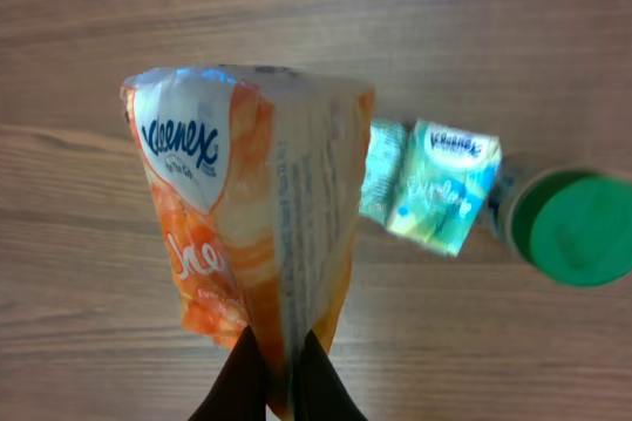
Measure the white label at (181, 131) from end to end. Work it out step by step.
Actual span: about 2.3 cm
Edges: (179, 194), (183, 80)
Apparent span = sqrt((183 - 179)^2 + (194 - 80)^2) = 114 px
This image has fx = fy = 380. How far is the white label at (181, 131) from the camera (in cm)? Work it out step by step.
Depth = focal length * actual span / apparent span = 380 * 2.3 / 114 = 7.7 cm
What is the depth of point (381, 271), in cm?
31.3
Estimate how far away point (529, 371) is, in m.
0.324
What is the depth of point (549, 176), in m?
0.222
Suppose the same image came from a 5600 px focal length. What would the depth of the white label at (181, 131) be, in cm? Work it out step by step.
Depth = focal length * actual span / apparent span = 5600 * 2.3 / 114 = 113.0 cm
